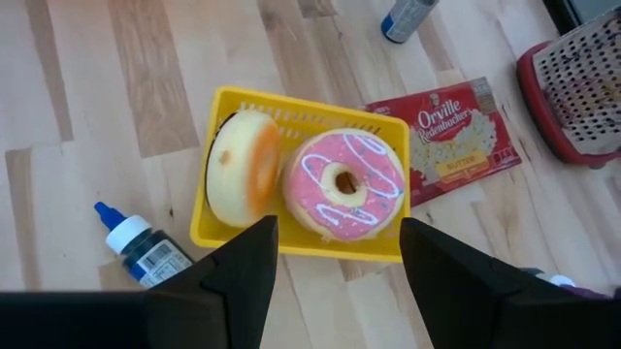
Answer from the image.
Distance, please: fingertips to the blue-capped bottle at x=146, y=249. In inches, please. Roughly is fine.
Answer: approximately 6 in
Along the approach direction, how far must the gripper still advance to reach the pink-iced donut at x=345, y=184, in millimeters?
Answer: approximately 118 mm
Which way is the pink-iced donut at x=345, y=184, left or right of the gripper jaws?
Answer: right
